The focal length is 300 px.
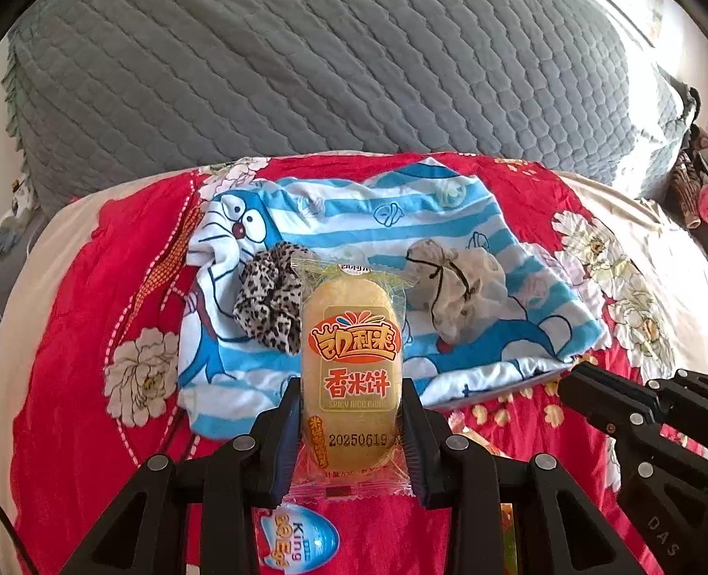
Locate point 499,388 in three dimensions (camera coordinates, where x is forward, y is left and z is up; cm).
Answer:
(18.9, -10.6, -7.1)

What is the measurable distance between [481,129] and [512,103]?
0.336 ft

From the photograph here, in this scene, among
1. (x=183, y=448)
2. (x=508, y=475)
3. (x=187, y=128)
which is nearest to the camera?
(x=508, y=475)

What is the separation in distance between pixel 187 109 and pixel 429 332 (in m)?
0.501

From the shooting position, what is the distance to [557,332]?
20.4cm

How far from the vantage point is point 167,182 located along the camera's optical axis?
35.7 cm

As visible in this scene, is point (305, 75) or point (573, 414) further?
point (305, 75)

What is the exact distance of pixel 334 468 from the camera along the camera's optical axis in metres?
0.094

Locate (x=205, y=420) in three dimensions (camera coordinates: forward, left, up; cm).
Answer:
(15.3, 9.1, -8.0)

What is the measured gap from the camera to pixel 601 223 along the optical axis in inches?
13.97

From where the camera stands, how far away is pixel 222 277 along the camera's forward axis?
0.228 meters

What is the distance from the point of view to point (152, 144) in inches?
15.45

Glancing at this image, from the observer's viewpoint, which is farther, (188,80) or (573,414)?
(188,80)

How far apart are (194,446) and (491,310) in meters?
0.263

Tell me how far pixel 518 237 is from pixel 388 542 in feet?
1.162

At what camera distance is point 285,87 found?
1.310ft

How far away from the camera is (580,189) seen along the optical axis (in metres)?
0.491

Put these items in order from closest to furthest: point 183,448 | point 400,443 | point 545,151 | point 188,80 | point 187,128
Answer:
point 400,443 → point 183,448 → point 188,80 → point 187,128 → point 545,151

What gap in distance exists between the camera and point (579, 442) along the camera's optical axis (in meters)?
0.174

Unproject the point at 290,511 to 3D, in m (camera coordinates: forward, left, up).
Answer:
(0.144, 0.040, -0.139)

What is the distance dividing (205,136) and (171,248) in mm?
259

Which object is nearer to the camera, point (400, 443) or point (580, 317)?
point (400, 443)

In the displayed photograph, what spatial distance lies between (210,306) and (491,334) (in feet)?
0.793
